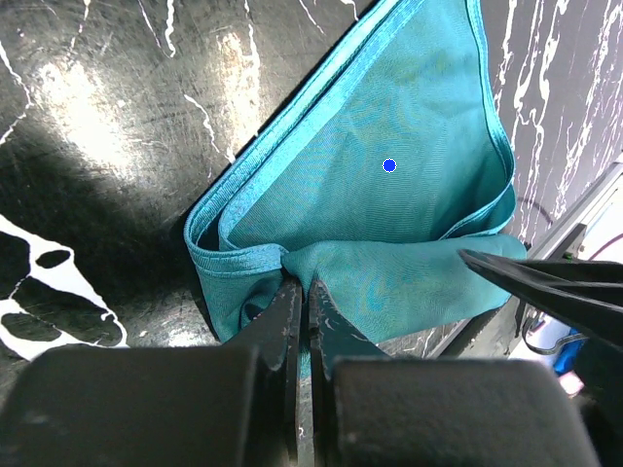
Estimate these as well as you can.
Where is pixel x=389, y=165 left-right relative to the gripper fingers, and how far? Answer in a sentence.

It's 3.9 cm right.

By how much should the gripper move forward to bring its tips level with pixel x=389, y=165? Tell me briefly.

Close to 6.3 cm.

